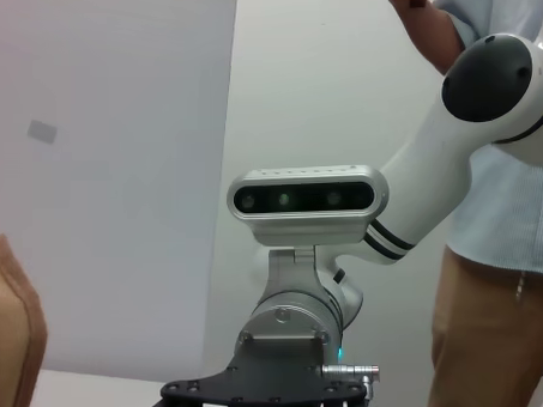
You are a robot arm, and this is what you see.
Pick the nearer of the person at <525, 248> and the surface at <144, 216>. surface at <144, 216>
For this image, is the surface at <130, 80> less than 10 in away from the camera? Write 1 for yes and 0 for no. 0
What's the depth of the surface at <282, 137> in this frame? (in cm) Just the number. 201.9
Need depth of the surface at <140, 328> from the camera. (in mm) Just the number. 817
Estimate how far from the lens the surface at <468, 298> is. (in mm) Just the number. 1032
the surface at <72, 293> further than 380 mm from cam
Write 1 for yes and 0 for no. 1
